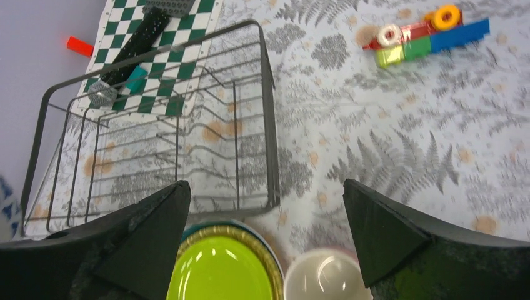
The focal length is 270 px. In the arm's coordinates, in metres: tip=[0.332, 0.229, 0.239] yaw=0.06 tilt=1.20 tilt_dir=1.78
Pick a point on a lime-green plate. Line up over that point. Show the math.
Lime-green plate: at (215, 269)
Going straight down, the gripper lands at: (330, 216)
Offset right in the image ≈ -0.146 m
Offset up in the image ≈ -0.066 m
Image right, in the arm's axes = (cos(yaw), sin(yaw)) = (cos(0.06), sin(0.06)) = (0.998, 0.060)
Image up, in the arm's axes = (-sin(yaw), cos(yaw)) = (-0.060, 0.998)
Move = offset right × image right + offset up × image up = -0.146 × (0.998, 0.060) + (-0.066) × (-0.060, 0.998) = (-0.142, -0.075) m
Target = tip + move = (0.332, 0.229) + (-0.142, -0.075) = (0.190, 0.154) m
Length of the move = √((-0.142)² + (-0.075)²) = 0.161 m
Lined up to begin with (within 0.02 m)? 0.161 ≥ 0.02, so no
